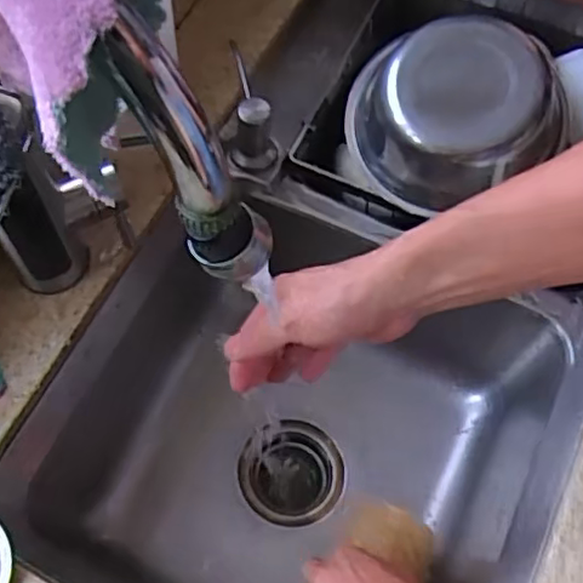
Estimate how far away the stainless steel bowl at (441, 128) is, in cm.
60.0
